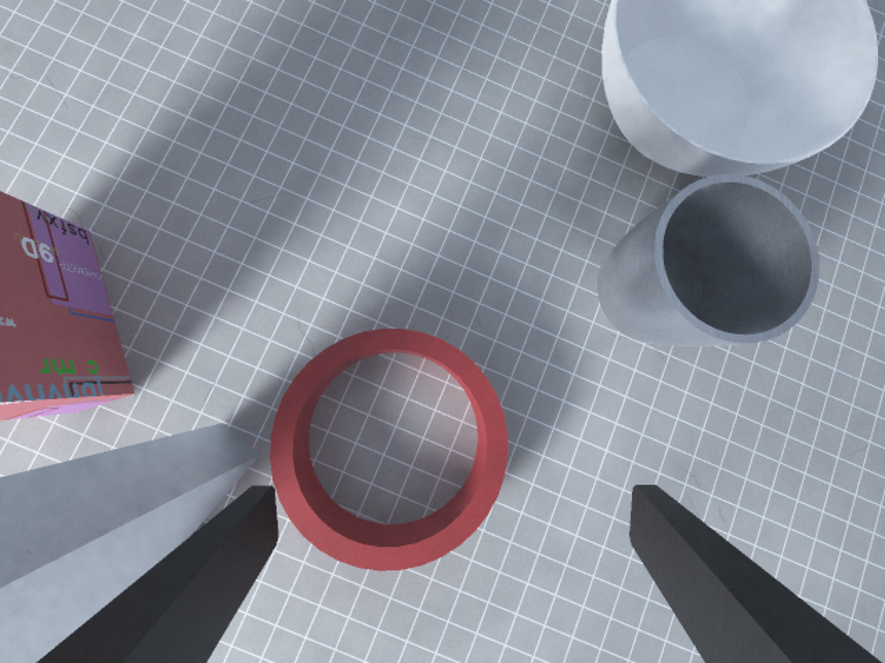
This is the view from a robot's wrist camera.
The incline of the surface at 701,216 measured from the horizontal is 86°.
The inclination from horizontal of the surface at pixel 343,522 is 90°.
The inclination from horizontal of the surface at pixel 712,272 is 82°.
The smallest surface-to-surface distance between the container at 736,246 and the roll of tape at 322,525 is 6.6 cm.
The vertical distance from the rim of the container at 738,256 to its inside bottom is 5.1 cm.
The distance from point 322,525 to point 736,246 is 20.7 cm.
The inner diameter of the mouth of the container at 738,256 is 5.6 cm.
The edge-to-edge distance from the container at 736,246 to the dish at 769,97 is 1.2 cm.
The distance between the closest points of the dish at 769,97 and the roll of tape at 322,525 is 12.0 cm.
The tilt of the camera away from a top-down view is 7°.
